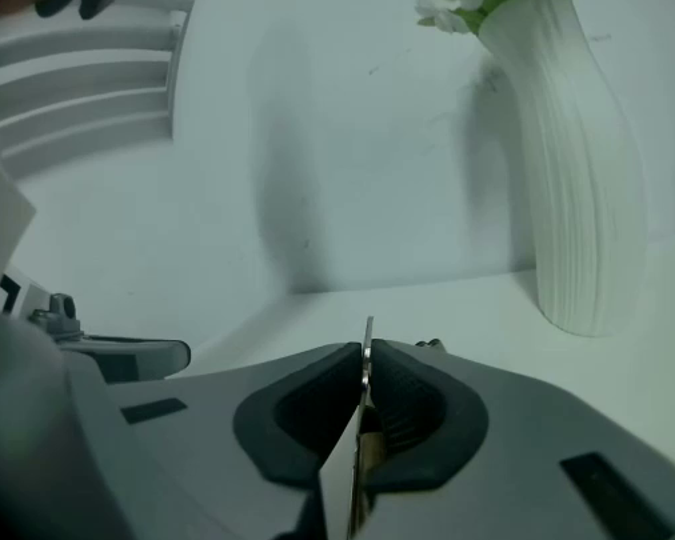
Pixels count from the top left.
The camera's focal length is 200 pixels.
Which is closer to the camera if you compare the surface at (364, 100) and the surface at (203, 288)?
The surface at (364, 100)

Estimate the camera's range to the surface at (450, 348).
6.1 in

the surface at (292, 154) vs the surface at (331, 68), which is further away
The surface at (292, 154)

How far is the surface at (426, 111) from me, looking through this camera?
7.0 in

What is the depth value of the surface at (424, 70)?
6.0 in

